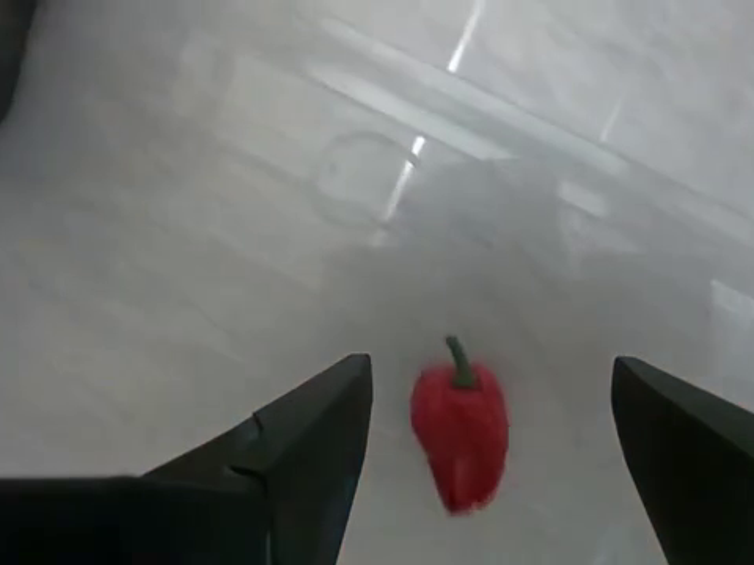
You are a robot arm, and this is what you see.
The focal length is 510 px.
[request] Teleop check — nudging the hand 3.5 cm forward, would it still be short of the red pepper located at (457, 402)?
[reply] No.
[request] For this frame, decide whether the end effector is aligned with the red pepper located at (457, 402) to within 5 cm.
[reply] Yes.
